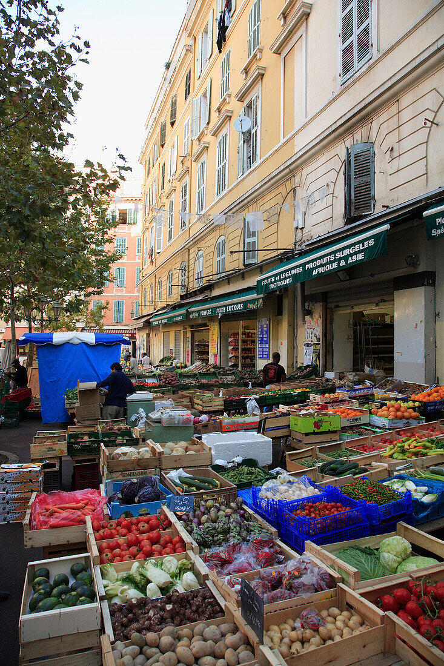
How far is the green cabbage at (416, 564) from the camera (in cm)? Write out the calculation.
Endpoints: (396, 570), (437, 560)
Physical size ≈ 31.1 cm
Apparent size = √((437 − 396)² + (570 − 560)²) = 42 px
Focal length ≈ 430 px
Depth = focal length × physical size ÷ apparent size = 430 × 31.1 ÷ 42 = 318.4 cm
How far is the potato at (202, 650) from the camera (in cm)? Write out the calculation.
Endpoints: (190, 649), (214, 649)
Physical size ≈ 12.7 cm
Apparent size = 214 − 190 = 24 px
Depth = focal length × physical size ÷ apparent size = 430 × 12.7 ÷ 24 = 227.5 cm
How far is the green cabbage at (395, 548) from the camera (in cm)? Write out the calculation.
Endpoints: (381, 541), (411, 553)
Physical size ≈ 25.2 cm
Apparent size = √((411 − 381)² + (553 − 541)²) = 32 px
Depth = focal length × physical size ÷ apparent size = 430 × 25.2 ÷ 32 = 338.6 cm
